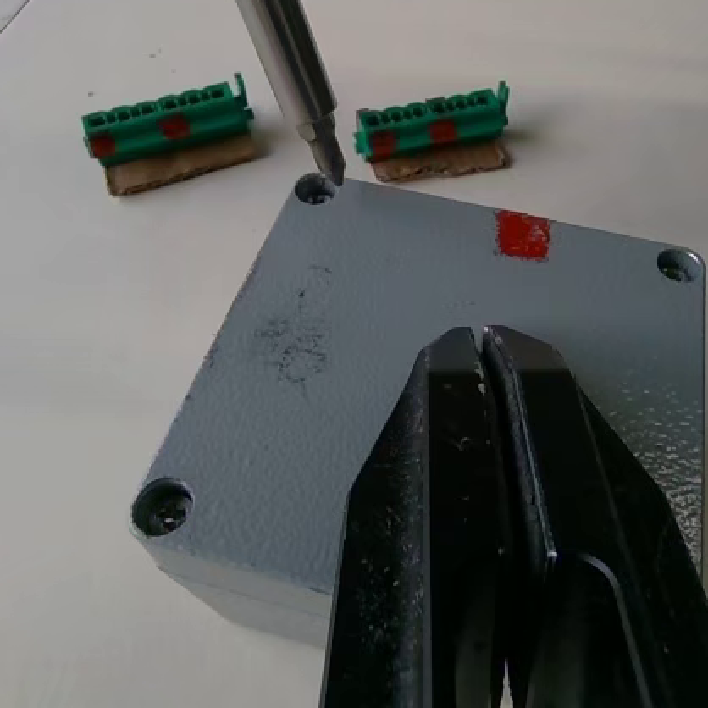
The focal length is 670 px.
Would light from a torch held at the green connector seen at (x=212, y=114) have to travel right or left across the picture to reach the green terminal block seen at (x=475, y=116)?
right
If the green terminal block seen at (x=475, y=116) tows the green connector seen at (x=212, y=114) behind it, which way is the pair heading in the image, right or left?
right
